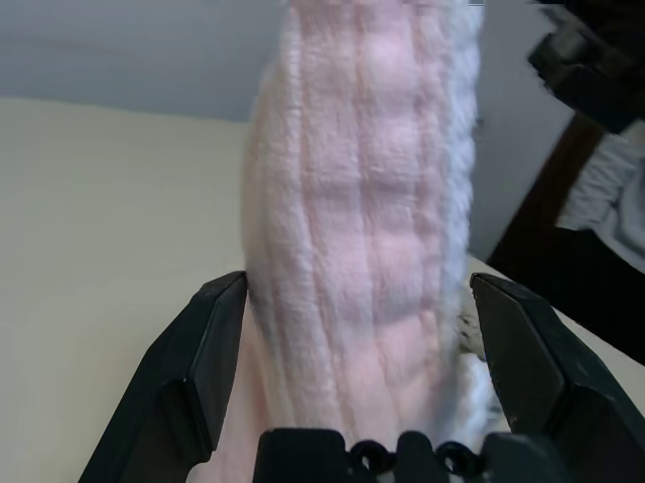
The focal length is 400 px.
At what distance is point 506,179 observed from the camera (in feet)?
4.801

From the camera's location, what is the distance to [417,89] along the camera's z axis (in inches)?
4.67

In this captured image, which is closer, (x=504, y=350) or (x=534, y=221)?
(x=504, y=350)

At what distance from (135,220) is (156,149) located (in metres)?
0.310

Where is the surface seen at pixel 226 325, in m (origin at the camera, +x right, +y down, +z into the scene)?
(-0.025, 0.021, 0.102)

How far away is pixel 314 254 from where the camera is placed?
0.403 ft

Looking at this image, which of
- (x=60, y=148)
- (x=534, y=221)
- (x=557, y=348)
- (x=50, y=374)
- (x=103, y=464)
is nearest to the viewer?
(x=103, y=464)

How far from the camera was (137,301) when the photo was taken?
40.6cm

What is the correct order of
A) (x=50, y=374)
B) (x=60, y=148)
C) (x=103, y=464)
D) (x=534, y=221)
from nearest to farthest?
(x=103, y=464) → (x=50, y=374) → (x=60, y=148) → (x=534, y=221)

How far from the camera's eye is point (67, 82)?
1.015 metres

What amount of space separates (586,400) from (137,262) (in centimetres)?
47.1

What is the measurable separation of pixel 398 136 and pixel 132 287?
386mm

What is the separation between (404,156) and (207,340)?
0.078 meters

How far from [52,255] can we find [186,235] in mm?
159

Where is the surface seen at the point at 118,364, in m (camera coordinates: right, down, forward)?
(-0.174, 0.101, 0.334)

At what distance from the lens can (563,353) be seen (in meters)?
0.081

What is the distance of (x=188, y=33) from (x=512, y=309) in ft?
3.750

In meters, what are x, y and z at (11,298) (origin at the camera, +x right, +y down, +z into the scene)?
(-0.289, 0.049, 0.364)

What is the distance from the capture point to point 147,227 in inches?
20.98

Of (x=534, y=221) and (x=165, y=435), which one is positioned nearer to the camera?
(x=165, y=435)

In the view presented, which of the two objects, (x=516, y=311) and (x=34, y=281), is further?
(x=34, y=281)

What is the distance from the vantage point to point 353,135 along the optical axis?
119mm

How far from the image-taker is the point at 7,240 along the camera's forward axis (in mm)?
431
